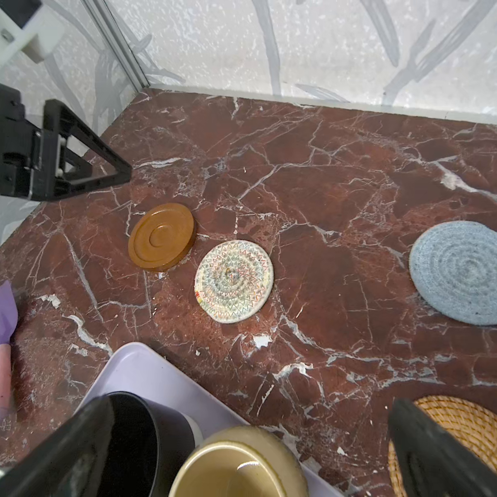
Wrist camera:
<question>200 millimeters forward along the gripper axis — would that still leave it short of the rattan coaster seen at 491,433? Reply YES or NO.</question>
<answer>NO</answer>
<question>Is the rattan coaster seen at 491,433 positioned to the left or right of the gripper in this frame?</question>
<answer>Right</answer>
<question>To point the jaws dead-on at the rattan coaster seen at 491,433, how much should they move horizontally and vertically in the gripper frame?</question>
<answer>200 millimeters to the right, then 137 millimeters down</answer>
